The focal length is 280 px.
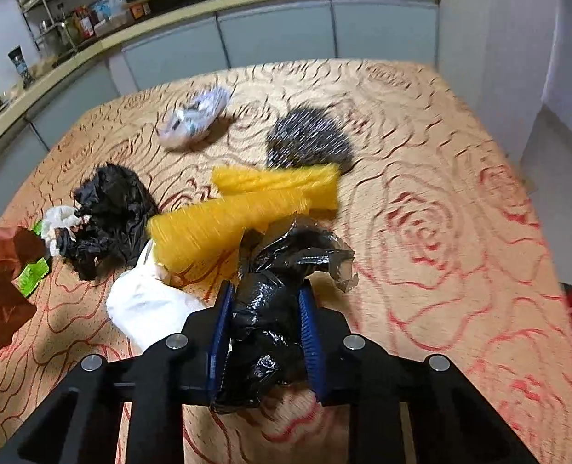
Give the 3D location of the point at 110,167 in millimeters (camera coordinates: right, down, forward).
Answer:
(-112, -41, 154)

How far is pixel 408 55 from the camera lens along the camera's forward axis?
78.3 centimetres

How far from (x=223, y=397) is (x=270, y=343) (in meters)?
0.029

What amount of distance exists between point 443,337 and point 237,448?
12.0 centimetres

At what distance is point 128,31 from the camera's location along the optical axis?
66.6cm

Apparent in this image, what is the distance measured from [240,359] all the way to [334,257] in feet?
0.178

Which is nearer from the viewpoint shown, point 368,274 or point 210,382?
point 210,382

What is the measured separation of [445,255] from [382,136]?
12.8 centimetres

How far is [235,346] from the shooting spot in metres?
0.099

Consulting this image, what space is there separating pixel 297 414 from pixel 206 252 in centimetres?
9.3

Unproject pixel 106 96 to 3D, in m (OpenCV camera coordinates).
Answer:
(-0.631, -0.480, 0.774)

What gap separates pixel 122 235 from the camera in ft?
0.528

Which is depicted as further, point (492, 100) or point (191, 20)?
point (191, 20)

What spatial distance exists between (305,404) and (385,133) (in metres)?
0.226

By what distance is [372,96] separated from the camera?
286 millimetres

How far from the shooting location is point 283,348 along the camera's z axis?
0.328 ft

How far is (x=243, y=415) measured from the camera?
0.119 meters

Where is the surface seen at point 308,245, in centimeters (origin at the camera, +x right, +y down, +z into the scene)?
(1.0, 0.6, 12.1)

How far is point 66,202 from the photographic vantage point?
253 millimetres

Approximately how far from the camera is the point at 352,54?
31.46 inches

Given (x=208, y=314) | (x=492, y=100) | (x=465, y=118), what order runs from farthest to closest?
(x=492, y=100), (x=465, y=118), (x=208, y=314)

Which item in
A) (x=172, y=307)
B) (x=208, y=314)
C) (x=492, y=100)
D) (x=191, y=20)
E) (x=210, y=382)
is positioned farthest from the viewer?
(x=191, y=20)

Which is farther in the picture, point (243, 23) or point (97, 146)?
point (243, 23)
